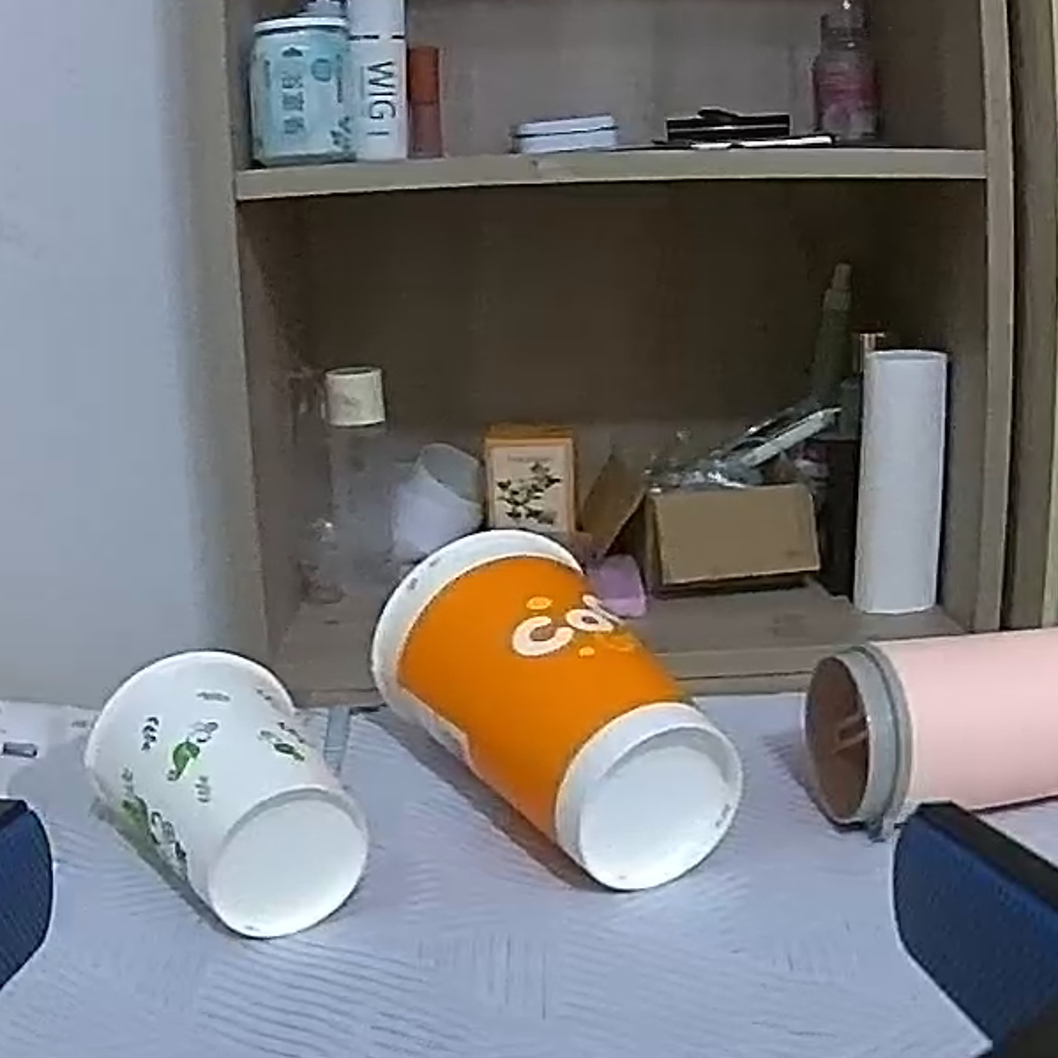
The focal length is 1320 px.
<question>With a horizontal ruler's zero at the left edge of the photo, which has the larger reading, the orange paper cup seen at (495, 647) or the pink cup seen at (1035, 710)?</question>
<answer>the pink cup</answer>
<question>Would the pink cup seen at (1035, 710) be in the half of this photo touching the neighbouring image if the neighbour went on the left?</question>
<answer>no</answer>
